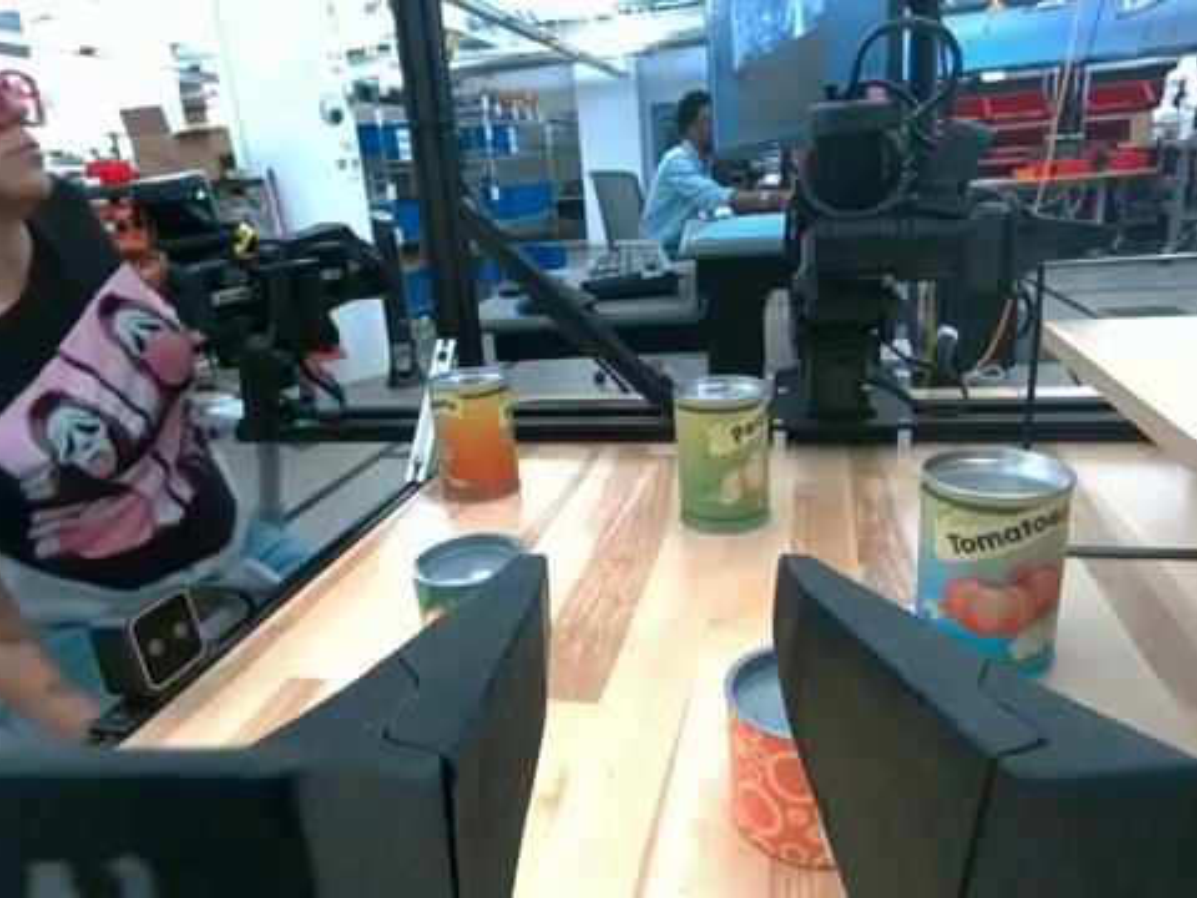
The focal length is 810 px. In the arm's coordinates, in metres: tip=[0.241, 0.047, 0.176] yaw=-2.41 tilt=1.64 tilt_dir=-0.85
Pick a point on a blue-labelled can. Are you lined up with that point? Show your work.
Blue-labelled can: at (996, 490)
Spot straight below the gripper: below the picture
Error right in the picture ≈ 0.168 m
Error up in the picture ≈ 0.252 m
Picture right, in the arm's axes = (cos(yaw), sin(yaw)) = (cos(-2.41), sin(-2.41)) = (-0.744, -0.668)
Picture up, in the arm's axes = (-sin(yaw), cos(yaw)) = (0.668, -0.744)
Move = error right × picture right + error up × picture up = 0.168 × (-0.744, -0.668) + 0.252 × (0.668, -0.744) = (0.043, -0.300) m
Target = tip + move = (0.241, 0.047) + (0.043, -0.300) = (0.284, -0.253) m
Length of the move = √(0.043² + (-0.300)²) = 0.303 m
Lined up (within 0.02 m)? 0.303 ≥ 0.02, so no
